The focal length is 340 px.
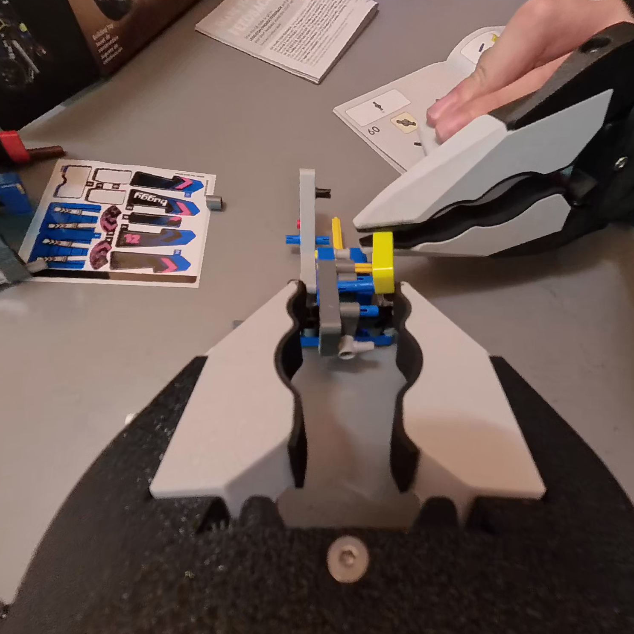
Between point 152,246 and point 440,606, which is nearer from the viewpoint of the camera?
point 440,606

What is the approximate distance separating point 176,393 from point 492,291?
0.605ft

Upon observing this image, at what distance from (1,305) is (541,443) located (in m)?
0.22

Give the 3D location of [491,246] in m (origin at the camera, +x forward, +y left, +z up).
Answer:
(0.157, -0.084, 0.033)

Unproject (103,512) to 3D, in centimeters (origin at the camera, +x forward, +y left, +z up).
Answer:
(6.3, 3.6, -3.4)

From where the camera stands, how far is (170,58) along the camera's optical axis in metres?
0.26

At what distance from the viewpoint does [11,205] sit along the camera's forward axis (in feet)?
0.57

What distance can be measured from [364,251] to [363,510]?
0.372 feet

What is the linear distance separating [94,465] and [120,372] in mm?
102

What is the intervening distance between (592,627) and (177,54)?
346 mm

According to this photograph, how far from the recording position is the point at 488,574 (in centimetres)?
4.5

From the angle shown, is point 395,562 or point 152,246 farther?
point 152,246

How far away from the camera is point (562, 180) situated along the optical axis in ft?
0.51

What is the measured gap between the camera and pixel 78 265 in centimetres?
18.5

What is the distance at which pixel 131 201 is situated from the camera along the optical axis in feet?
0.67

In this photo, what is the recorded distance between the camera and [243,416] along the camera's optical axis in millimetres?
78

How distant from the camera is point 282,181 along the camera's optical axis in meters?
0.22

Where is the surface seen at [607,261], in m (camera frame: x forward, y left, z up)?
(0.217, -0.200, 0.038)

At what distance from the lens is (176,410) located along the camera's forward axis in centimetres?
8.2

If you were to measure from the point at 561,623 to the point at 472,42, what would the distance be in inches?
15.14
